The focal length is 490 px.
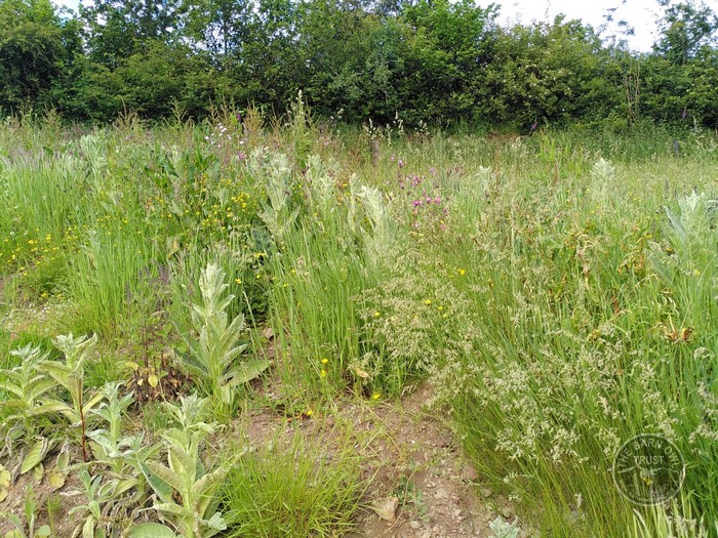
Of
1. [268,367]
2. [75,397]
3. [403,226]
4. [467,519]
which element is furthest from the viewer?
[403,226]

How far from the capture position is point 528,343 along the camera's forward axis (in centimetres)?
171

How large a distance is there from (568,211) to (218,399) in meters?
1.78

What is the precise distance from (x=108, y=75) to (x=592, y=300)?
717 inches

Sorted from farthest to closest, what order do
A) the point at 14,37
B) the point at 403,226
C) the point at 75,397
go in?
the point at 14,37
the point at 403,226
the point at 75,397

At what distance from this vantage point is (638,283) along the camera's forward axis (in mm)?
1804

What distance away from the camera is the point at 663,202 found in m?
2.89

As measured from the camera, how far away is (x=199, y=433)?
162cm

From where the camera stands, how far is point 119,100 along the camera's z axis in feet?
52.9

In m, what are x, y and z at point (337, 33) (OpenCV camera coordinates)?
(-0.70, -7.84, 16.19)

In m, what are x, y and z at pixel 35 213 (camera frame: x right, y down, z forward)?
(-2.74, -0.47, 4.13)

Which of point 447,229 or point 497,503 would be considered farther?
point 447,229

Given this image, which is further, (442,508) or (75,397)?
(75,397)

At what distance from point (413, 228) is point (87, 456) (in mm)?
1960

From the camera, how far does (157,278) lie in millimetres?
2701

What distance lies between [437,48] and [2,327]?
16.3 meters

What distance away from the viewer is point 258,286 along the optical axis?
2914 millimetres

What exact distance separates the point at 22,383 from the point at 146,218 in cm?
167

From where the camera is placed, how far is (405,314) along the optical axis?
1.95 metres

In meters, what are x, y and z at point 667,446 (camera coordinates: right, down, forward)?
(0.84, 0.49, 1.33)

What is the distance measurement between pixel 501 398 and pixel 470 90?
52.3ft

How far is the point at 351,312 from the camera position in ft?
7.51
